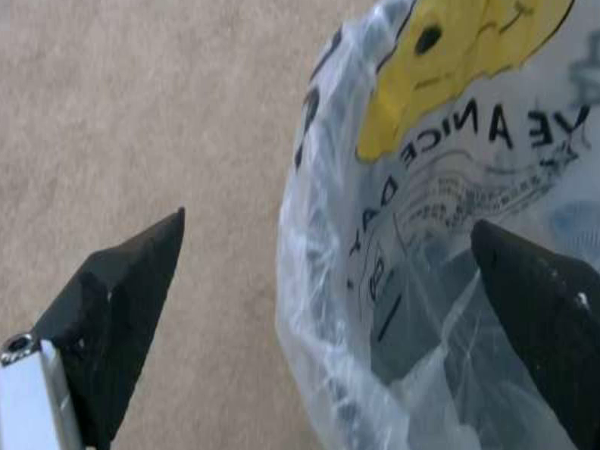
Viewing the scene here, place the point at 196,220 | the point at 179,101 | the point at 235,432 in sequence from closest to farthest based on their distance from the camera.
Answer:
1. the point at 235,432
2. the point at 196,220
3. the point at 179,101

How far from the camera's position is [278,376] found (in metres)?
0.39

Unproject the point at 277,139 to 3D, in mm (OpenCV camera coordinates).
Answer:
(-27, -80, 464)

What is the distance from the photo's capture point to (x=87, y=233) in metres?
0.44

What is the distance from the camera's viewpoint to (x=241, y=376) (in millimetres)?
386

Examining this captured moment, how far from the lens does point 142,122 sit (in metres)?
0.49

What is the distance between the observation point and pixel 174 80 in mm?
507

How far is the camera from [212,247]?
1.389 ft

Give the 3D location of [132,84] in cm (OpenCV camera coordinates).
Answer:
(-22.8, -14.5, 51.0)

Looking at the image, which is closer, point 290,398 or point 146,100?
point 290,398

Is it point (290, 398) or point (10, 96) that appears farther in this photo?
point (10, 96)

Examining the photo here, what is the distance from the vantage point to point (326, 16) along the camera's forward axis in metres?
0.52

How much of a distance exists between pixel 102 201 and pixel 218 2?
0.27 meters

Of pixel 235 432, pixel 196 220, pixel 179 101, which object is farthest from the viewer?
pixel 179 101

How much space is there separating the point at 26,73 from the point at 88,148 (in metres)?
0.17

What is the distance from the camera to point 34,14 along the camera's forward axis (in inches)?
22.74

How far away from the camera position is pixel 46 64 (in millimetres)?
541

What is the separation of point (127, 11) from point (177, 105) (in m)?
0.17

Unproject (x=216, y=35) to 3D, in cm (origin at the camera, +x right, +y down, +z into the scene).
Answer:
(-11.8, -20.1, 53.0)

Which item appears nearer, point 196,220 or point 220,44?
point 196,220

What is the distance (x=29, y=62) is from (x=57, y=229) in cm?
23.6

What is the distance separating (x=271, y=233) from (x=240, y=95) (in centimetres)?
15.7

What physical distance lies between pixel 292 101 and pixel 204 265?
0.19 m
